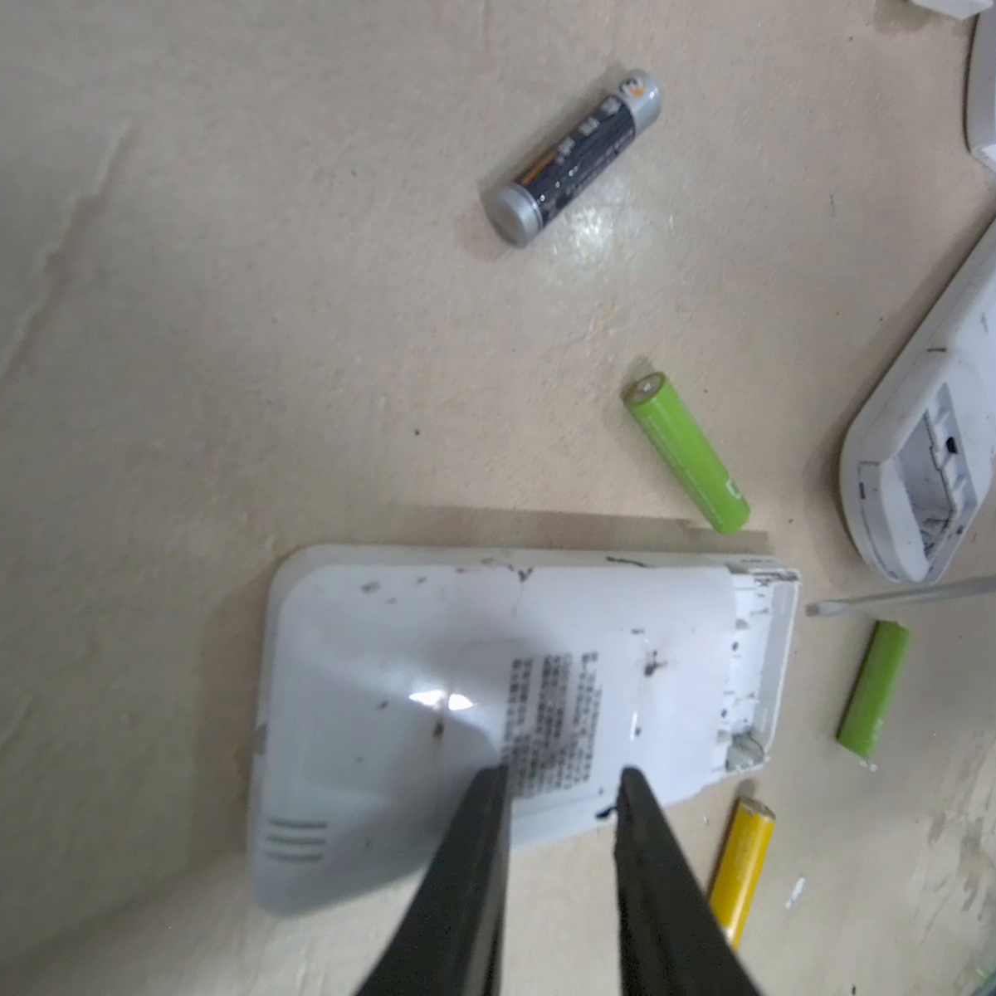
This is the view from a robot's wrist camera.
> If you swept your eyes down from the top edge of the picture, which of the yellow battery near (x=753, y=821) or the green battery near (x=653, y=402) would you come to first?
The green battery.
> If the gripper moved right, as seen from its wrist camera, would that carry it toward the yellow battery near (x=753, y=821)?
Yes.
